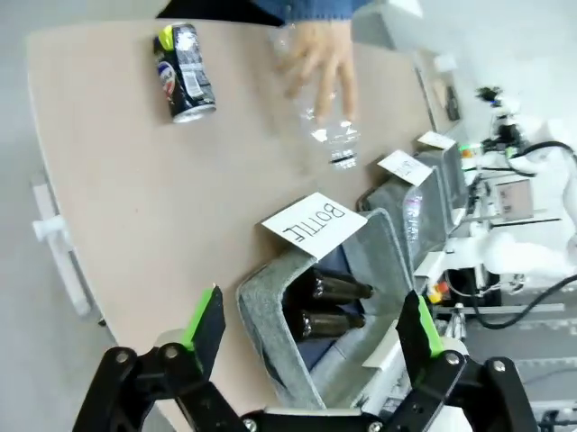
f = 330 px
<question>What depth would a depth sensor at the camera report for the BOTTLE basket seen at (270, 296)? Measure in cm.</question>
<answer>roughly 35.1 cm</answer>
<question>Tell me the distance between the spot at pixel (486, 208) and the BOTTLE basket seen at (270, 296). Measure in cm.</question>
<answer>roughly 257.5 cm</answer>
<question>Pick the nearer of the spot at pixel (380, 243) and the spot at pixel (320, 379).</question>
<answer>the spot at pixel (320, 379)</answer>
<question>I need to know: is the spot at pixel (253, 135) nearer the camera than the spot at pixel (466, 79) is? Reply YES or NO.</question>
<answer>YES</answer>
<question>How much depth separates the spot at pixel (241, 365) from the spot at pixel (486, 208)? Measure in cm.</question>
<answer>roughly 193.6 cm</answer>
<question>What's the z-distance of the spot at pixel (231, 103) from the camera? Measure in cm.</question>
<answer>roughly 42.3 cm</answer>
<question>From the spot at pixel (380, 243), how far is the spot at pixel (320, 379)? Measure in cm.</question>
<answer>roughly 25.4 cm</answer>
